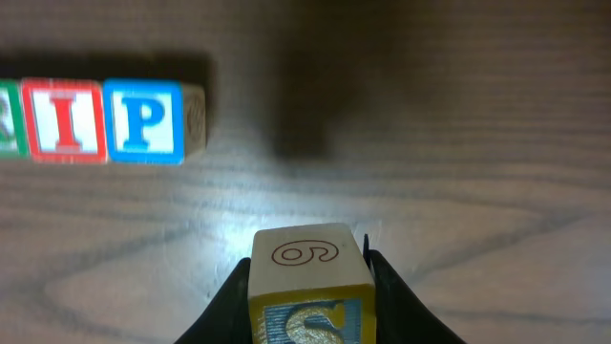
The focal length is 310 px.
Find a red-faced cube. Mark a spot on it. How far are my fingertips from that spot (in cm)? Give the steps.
Where the fingertips would meet: pixel (301, 284), depth ≈ 9.5 cm
Red-faced cube: pixel (62, 101), depth ≈ 11.5 cm
Ahead = object depth − fingertip depth = 11.5 − 9.5 = 2.0 cm
Right of the fingertips ≈ -9.0 cm
Down from the fingertips ≈ -6.1 cm
Distance = √(ahead² + right² + down²) = √(2.0² + (-9.0)² + (-6.1)²) = 11.1 cm
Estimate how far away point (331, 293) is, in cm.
7.2
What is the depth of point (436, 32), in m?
0.141
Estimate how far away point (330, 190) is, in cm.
15.6
